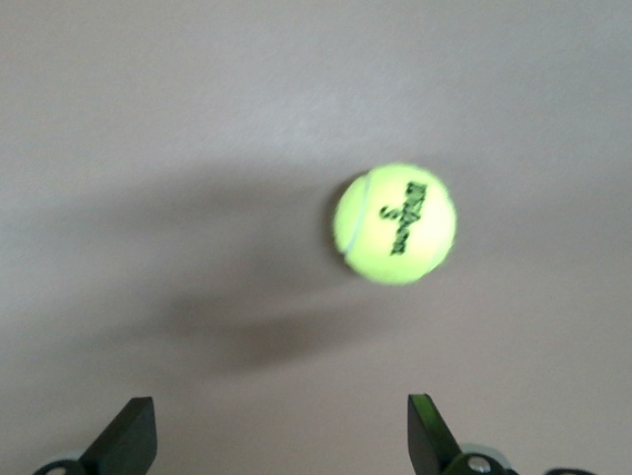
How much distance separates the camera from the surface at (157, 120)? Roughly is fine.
0.27 metres
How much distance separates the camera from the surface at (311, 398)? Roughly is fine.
0.30 metres
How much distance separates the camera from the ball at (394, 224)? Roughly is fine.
0.23 metres
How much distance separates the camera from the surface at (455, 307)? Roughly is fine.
0.30 metres
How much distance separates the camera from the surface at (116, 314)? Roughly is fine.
0.28 metres
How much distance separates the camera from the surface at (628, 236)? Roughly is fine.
0.31 metres
